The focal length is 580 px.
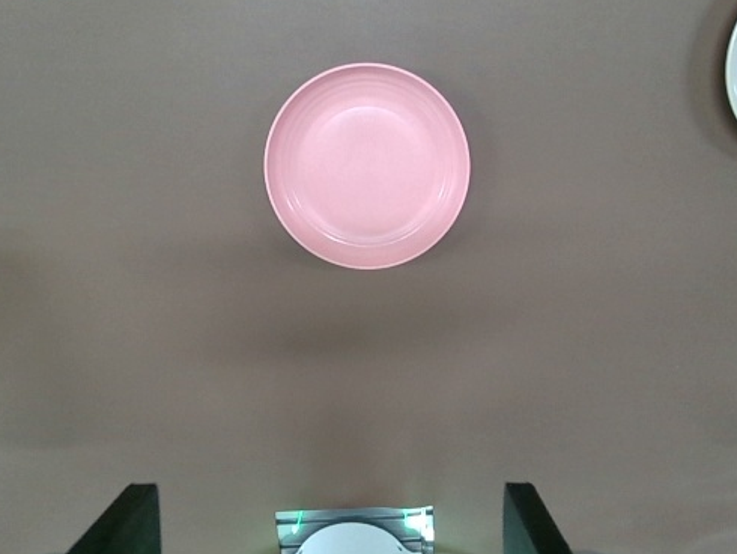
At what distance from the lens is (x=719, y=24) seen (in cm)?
54.4

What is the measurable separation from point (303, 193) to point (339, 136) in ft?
0.220

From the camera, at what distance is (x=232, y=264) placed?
2.017ft

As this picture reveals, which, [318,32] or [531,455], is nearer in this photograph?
[318,32]

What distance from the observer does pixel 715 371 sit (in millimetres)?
658

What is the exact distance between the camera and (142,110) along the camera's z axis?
0.565 meters

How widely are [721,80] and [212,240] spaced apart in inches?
20.83

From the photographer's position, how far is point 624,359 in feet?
2.139

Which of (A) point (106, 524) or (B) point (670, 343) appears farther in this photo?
(B) point (670, 343)

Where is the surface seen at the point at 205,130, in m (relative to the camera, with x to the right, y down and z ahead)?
(-0.161, -0.144, 0.572)

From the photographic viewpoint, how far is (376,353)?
25.49 inches

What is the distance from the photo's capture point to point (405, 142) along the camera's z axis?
1.882ft

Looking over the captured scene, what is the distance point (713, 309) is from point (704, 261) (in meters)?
0.059

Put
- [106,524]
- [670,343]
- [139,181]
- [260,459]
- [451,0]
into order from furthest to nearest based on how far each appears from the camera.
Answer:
[260,459], [670,343], [139,181], [451,0], [106,524]

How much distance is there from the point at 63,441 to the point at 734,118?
80.8 cm

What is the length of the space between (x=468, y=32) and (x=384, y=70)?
88 millimetres

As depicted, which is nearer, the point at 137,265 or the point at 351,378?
the point at 137,265

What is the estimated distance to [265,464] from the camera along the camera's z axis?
691mm

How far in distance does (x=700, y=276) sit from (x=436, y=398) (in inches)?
12.39

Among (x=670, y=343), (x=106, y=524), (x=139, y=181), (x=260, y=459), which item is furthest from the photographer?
(x=260, y=459)

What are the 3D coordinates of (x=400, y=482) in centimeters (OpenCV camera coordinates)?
(3.9, 24.7, 70.1)

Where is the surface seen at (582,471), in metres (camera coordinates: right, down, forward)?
(0.258, 0.234, 0.698)

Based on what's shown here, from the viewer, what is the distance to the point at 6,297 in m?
0.624
